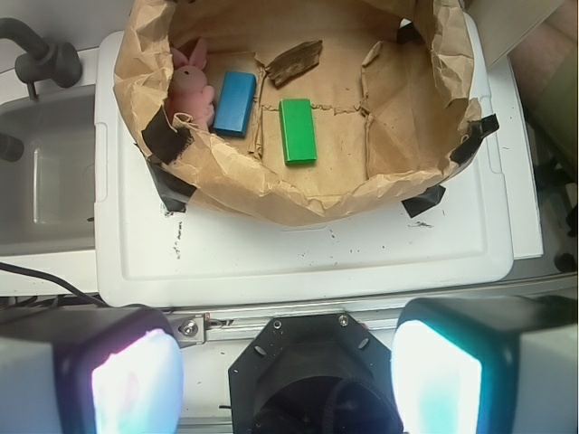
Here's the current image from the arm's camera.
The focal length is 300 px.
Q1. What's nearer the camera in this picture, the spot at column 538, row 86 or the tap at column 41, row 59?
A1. The tap at column 41, row 59 is in front.

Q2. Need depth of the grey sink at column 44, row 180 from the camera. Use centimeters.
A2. It's about 32 cm away.

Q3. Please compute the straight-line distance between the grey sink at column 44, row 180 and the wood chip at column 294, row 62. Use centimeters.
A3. 30 cm

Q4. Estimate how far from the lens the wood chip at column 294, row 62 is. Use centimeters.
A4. 29 cm or so.

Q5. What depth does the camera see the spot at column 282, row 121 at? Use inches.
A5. The spot at column 282, row 121 sits about 11 in away.

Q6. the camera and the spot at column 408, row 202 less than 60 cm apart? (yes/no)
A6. yes

